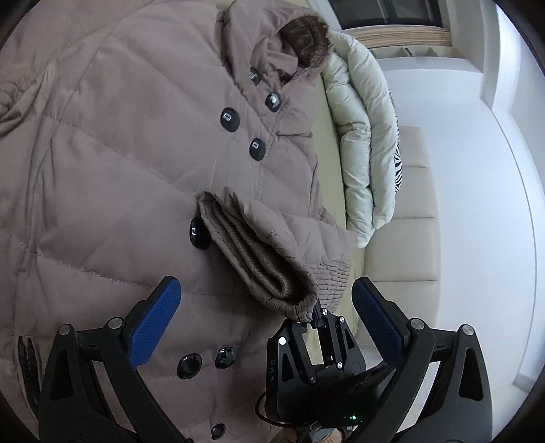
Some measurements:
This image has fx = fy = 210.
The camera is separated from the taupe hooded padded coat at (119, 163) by 11 cm.
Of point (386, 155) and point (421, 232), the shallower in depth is point (386, 155).
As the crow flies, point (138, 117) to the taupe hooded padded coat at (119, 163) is 4 cm.
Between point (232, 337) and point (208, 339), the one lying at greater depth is point (232, 337).
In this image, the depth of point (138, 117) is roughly 12 cm.
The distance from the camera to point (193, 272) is 17 cm.
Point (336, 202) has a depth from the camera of 70 cm.
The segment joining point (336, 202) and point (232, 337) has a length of 60 cm.
